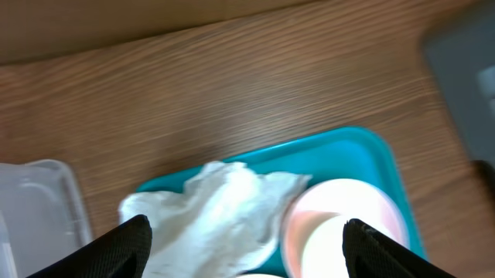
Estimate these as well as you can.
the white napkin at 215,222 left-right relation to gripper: left
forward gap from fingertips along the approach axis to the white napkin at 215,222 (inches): 5
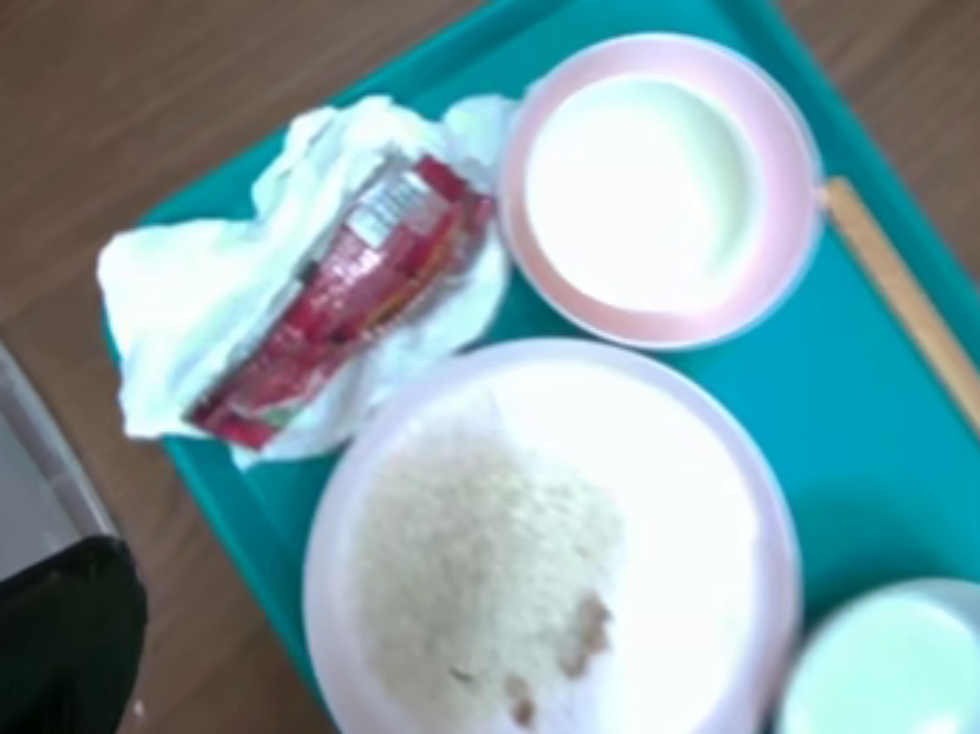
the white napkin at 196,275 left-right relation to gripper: left
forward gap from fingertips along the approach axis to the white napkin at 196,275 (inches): 10
